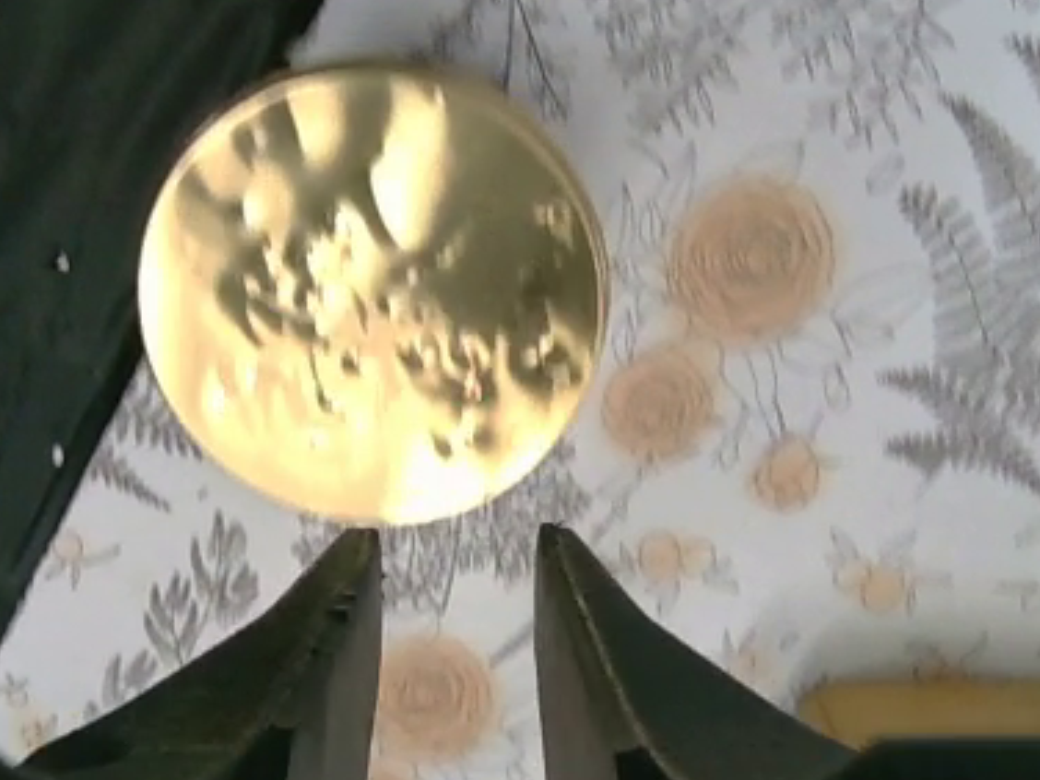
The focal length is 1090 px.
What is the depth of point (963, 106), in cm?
24.4
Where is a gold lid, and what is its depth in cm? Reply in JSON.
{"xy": [372, 289], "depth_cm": 18.7}
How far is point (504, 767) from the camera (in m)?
0.311
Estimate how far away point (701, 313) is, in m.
0.262
